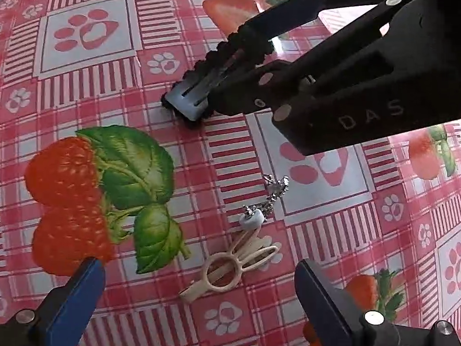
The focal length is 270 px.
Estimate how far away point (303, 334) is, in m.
0.130
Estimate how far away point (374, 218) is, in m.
0.148
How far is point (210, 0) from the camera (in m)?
0.177
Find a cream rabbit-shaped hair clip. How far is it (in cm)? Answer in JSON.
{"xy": [251, 252], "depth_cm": 13.6}
